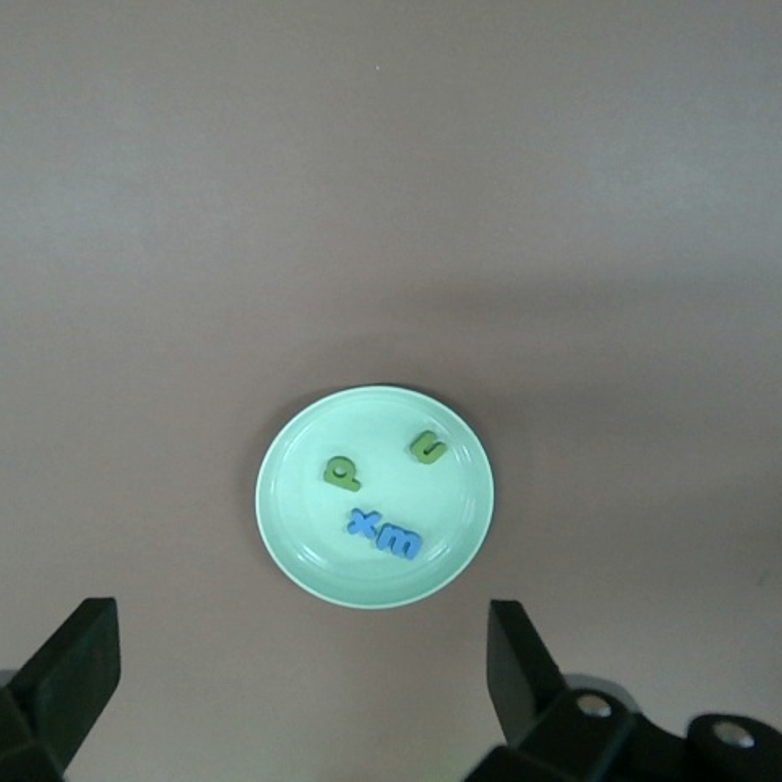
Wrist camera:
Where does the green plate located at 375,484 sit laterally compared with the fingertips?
Right 3.8 cm

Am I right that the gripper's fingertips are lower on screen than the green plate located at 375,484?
Yes

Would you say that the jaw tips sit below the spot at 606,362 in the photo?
Yes

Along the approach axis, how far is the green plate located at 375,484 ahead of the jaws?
38.3 cm

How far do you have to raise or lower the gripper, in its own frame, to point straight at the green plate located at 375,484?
Down 4.7 cm

